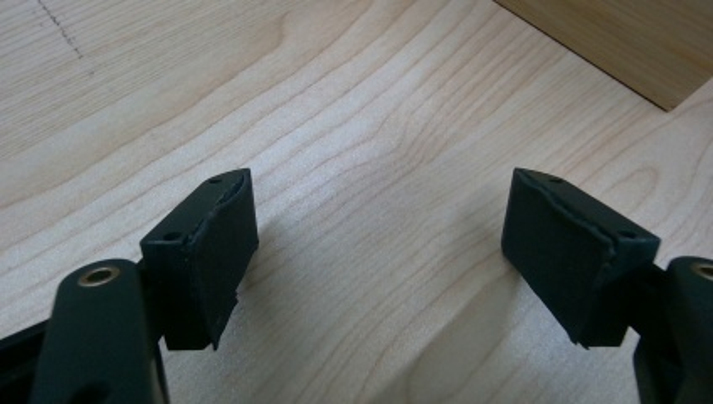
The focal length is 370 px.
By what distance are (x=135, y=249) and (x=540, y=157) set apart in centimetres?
12.4

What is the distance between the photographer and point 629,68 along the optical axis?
0.124 m

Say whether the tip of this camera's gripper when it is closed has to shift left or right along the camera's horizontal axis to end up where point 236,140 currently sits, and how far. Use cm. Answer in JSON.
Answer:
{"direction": "left", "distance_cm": 4.3}

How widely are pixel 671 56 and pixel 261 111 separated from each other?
0.430 feet

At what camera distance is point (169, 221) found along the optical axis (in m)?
0.066

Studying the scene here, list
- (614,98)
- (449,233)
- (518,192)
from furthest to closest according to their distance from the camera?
(614,98) → (449,233) → (518,192)

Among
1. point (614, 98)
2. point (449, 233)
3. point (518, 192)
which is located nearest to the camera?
point (518, 192)

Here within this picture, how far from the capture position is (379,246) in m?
0.102

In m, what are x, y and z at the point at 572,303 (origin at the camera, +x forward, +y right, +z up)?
(0.067, 0.040, -0.019)

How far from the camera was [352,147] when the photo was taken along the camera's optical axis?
0.116 m

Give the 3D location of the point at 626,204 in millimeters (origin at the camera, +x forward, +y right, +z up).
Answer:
(109, 81, -1)

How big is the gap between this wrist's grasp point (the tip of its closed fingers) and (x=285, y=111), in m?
0.041

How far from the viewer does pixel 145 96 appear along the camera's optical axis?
124mm

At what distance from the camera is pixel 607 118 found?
0.122 m

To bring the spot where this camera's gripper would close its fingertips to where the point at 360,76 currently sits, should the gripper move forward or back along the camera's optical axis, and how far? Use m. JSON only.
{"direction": "forward", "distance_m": 0.021}

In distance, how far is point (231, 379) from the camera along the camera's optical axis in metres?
0.087

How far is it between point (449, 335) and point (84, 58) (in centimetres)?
15.5

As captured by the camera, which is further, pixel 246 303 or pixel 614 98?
pixel 614 98

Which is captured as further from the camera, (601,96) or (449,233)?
(601,96)

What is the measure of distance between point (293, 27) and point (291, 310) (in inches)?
4.14

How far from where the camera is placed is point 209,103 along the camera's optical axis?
12.3 cm

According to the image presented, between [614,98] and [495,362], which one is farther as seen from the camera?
[614,98]

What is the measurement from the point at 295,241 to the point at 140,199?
49mm

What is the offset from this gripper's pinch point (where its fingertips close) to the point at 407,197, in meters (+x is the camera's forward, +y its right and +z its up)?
(0.001, 0.010, -0.003)

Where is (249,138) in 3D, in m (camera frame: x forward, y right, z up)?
(0.117, -0.034, 0.020)

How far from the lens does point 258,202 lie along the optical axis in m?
0.108

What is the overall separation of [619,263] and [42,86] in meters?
0.173
